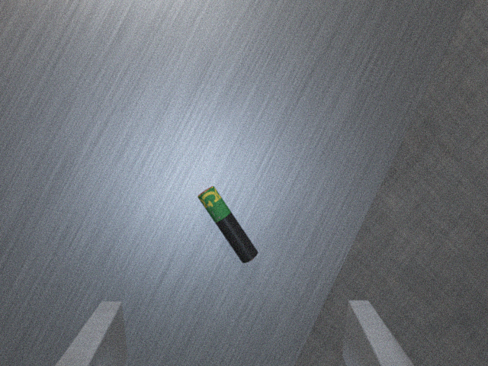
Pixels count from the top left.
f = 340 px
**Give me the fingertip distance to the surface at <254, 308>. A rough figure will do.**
About 9cm.

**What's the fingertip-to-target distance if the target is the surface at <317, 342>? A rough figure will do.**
About 12cm.

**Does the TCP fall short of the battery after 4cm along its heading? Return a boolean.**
True

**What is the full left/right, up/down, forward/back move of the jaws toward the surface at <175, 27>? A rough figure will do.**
3cm to the left; 10cm up; 11cm forward.

